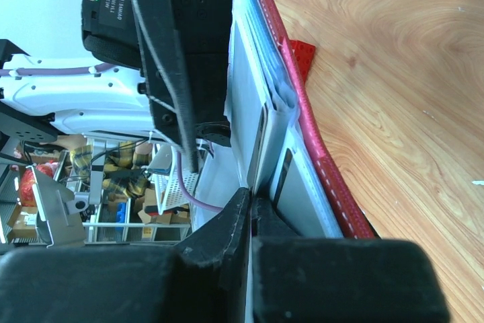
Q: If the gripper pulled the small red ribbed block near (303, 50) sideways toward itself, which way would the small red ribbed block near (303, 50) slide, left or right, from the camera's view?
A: Left
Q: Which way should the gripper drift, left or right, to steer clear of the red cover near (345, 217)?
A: Left
